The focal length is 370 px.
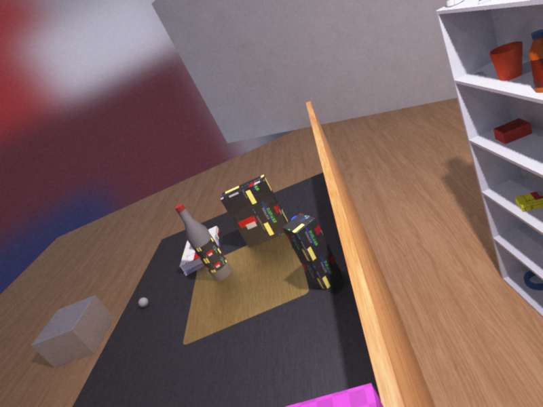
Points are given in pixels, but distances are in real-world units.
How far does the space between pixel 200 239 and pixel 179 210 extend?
11.7 centimetres

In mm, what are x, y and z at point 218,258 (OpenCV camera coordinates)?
(-181, 188, 1281)

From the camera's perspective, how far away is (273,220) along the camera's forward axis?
135.5 centimetres

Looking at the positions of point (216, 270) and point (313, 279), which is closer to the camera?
point (313, 279)

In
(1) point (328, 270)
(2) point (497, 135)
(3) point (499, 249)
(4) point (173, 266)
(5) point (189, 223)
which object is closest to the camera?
(1) point (328, 270)

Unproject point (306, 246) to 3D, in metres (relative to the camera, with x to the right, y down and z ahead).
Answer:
(0.090, 0.111, 0.961)

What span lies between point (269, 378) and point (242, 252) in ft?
1.98

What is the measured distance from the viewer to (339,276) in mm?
1036

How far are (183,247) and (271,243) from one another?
1.687 feet

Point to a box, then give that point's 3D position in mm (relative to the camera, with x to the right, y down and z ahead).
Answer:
(312, 250), at (107, 123, 974)

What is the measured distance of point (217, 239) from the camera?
154.9 cm

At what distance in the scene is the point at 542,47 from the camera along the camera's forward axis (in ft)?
3.12

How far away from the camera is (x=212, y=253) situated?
49.80 inches

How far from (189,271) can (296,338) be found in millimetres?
651

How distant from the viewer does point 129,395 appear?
1.02 m

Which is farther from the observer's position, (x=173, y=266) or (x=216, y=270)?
(x=173, y=266)

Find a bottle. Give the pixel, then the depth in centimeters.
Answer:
[204, 245], 124.6 centimeters

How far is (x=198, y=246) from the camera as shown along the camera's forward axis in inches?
48.96

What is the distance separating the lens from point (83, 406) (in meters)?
1.06
